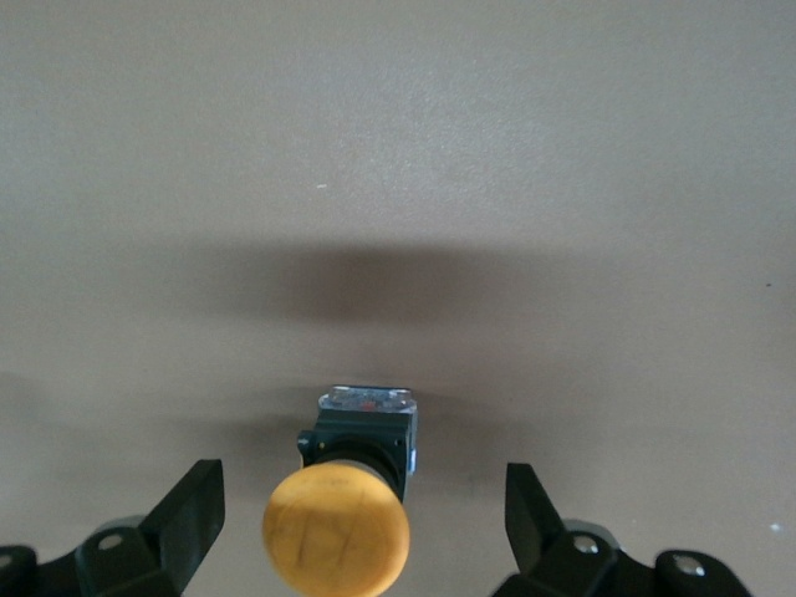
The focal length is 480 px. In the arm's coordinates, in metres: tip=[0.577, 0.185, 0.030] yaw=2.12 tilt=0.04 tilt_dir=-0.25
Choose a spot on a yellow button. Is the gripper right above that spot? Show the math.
Yellow button: pixel (336, 525)
Going straight down, the gripper lands at: (369, 475)
Gap right in the picture ≈ -0.005 m
Gap up in the picture ≈ 0.010 m (measured parallel to the ground, though from here the point appears below the landing spot)
Picture right, in the arm's axes = (cos(yaw), sin(yaw)) = (cos(2.12), sin(2.12)) = (-0.522, 0.853)
Picture up, in the arm's axes = (-sin(yaw), cos(yaw)) = (-0.853, -0.522)
Move = gap right * picture right + gap up * picture up = -0.005 * (-0.522, 0.853) + 0.010 * (-0.853, -0.522) = (-0.006, -0.009) m
Goal = tip + move = (0.577, 0.185) + (-0.006, -0.009) = (0.571, 0.176) m
Length of the move = sqrt((-0.006)^2 + (-0.009)^2) = 0.011 m
Lined up (within 0.02 m)? 0.011 < 0.02, so yes
